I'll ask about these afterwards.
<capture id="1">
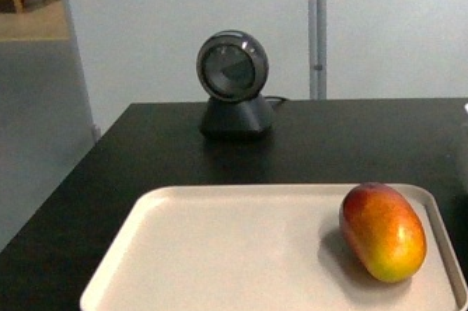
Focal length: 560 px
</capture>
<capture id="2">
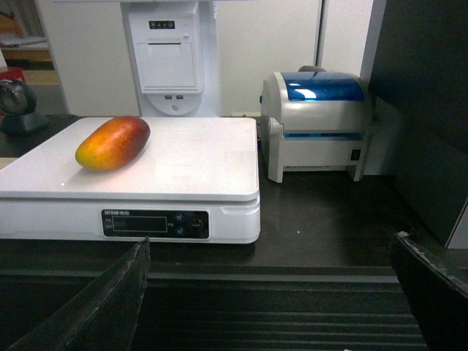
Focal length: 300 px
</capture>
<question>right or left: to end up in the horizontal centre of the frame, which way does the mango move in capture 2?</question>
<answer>right</answer>
